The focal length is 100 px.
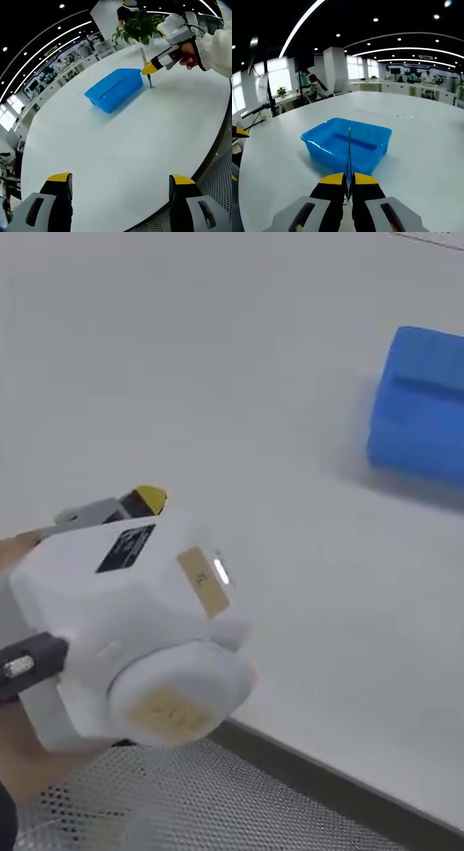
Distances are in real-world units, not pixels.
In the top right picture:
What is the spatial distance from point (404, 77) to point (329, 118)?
17.530 ft

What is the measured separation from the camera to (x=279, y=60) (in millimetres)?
3200

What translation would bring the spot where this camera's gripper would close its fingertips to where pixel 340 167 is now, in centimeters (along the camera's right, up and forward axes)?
(-1.6, -1.1, 3.1)

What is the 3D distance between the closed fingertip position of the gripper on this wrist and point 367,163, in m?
0.027

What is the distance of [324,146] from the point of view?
0.803 feet

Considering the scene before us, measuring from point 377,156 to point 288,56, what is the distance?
503.9 centimetres

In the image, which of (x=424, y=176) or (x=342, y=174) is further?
(x=424, y=176)

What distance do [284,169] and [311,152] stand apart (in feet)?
0.255

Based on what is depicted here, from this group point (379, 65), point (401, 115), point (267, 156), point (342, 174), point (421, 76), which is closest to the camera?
point (342, 174)

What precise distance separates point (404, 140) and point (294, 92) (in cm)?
465.4

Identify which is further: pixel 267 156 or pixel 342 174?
pixel 267 156

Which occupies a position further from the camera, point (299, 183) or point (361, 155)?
point (361, 155)

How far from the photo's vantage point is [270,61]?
294.1cm

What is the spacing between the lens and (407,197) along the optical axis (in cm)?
9.8

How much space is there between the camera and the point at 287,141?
0.289 metres

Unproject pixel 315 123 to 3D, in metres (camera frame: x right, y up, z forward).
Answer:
(-0.131, -0.029, 0.402)

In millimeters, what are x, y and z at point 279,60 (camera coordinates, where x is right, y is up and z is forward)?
(-2906, 2481, 3191)

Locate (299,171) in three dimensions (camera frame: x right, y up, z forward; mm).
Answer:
(-102, -114, 174)

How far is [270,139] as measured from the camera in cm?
30.5

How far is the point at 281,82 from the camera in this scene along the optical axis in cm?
351.9

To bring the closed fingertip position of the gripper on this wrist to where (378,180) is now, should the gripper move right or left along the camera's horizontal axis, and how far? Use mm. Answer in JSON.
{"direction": "right", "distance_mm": 48}

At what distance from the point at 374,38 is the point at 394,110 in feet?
13.446

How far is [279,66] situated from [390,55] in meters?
5.634

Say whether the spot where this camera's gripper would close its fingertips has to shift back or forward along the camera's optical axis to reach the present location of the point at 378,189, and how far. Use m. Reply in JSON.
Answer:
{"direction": "back", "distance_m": 0.056}

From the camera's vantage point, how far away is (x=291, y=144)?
0.269 metres

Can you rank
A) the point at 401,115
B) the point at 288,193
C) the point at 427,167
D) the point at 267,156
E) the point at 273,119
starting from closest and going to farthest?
1. the point at 288,193
2. the point at 427,167
3. the point at 267,156
4. the point at 401,115
5. the point at 273,119

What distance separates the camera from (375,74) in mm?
5442
